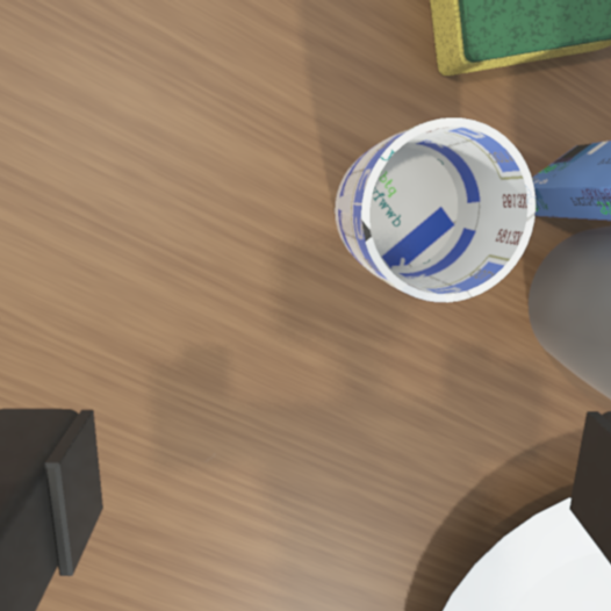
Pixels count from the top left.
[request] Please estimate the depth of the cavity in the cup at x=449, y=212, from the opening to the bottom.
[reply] 2 inches
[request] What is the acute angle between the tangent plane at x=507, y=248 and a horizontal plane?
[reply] 89°
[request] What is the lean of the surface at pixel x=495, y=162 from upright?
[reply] 1°
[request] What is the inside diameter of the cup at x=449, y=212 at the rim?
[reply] 2 inches
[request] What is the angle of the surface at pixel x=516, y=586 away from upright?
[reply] 68°
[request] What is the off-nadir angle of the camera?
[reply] 14°
